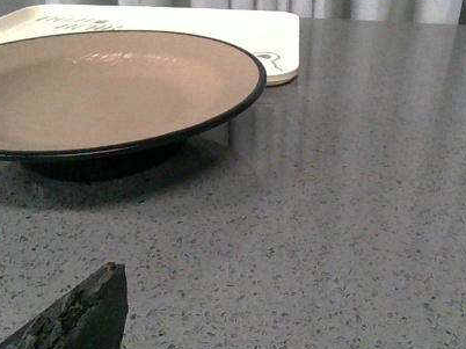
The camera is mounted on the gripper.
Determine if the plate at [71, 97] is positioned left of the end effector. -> yes
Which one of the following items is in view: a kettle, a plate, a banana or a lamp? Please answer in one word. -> Plate
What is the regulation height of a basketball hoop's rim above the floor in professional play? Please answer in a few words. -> 10 feet (about 3.05 metres)
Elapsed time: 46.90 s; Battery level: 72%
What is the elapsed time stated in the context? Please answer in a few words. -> 46.90 s
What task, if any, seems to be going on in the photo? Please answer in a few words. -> Unclear; nothing is visibly being handled
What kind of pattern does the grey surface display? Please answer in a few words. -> Small speckles
